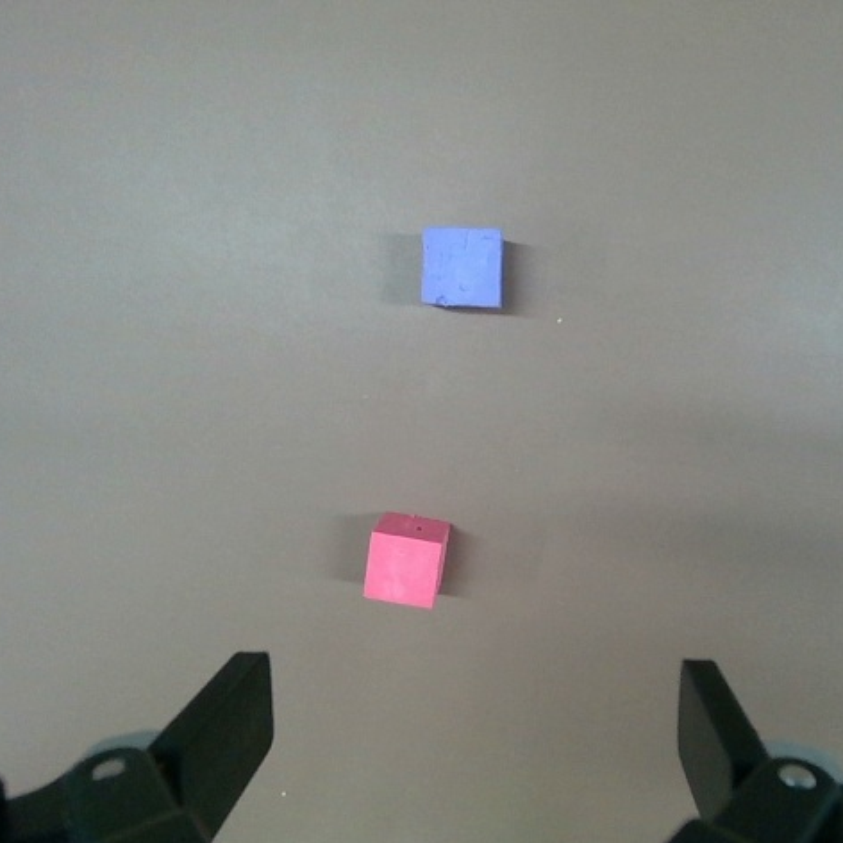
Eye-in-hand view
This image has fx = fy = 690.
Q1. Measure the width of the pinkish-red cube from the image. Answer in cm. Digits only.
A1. 6.6

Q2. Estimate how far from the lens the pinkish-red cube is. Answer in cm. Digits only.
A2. 57.9

